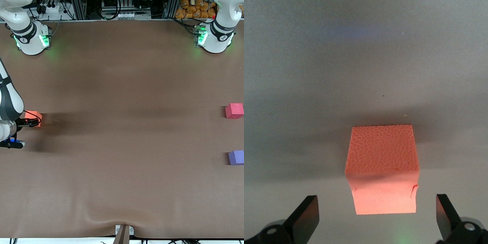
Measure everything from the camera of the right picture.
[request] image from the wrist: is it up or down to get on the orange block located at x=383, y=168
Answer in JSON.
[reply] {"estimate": "up"}
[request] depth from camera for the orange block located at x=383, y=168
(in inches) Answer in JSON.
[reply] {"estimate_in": 6.5}
